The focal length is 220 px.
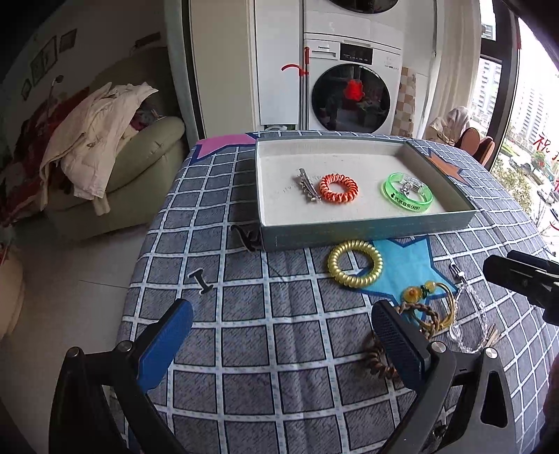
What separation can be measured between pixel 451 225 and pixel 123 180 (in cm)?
103.0

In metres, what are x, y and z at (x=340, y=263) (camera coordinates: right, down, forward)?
(0.057, 0.024, 0.204)

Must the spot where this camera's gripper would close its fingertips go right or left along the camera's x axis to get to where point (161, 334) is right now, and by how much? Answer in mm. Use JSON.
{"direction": "left", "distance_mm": 50}

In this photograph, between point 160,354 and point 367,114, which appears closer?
point 160,354

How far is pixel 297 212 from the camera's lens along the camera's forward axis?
25.0 cm

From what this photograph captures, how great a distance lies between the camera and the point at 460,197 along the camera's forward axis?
0.24m

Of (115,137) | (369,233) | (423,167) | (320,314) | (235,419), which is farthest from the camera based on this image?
(115,137)

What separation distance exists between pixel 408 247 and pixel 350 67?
3.991ft

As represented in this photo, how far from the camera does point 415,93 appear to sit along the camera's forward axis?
995 mm

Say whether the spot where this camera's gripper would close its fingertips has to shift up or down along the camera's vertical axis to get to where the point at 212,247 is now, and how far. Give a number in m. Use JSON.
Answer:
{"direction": "up", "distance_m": 0.025}

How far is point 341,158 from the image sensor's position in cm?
34.3

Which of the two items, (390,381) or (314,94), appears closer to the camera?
(390,381)

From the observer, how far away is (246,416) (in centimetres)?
11.5

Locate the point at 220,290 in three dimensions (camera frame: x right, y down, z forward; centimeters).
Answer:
(-5.6, 4.7, 18.8)

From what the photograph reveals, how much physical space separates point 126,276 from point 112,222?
27.7 cm

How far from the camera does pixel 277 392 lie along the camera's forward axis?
0.13 meters

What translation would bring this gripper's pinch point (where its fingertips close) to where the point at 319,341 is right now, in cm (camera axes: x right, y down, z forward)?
(2.9, 4.5, 2.3)

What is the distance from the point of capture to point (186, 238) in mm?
234

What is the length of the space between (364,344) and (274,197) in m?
0.20

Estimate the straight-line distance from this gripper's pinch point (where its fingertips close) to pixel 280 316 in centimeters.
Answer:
4.8

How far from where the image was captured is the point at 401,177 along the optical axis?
28.7cm

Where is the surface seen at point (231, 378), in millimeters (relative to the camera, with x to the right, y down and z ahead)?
(-38, 105, 136)

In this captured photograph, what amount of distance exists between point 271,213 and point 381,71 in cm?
129.4

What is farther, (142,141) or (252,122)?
(252,122)

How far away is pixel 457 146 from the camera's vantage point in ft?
2.39

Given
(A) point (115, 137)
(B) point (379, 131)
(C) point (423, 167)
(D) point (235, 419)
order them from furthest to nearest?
(B) point (379, 131), (A) point (115, 137), (C) point (423, 167), (D) point (235, 419)

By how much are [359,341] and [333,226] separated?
0.10 meters
